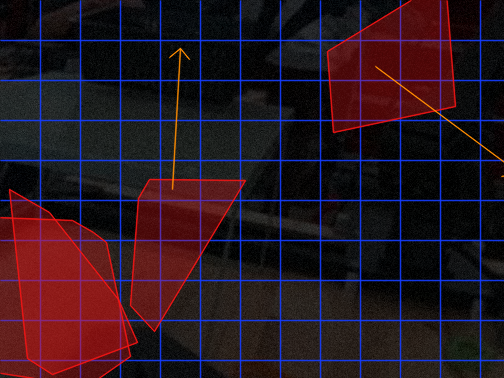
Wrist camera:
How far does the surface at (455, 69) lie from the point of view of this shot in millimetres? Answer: 776
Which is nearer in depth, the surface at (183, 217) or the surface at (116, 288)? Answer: surface at (116, 288)
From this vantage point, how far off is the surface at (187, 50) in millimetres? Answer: 634
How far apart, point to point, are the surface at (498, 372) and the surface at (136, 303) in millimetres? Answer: 275
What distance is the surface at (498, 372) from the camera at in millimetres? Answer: 647
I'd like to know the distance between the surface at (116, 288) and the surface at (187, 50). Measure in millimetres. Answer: 201
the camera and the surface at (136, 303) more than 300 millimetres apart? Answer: yes
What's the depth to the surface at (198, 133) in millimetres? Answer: 544
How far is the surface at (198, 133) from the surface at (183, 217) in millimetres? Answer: 292
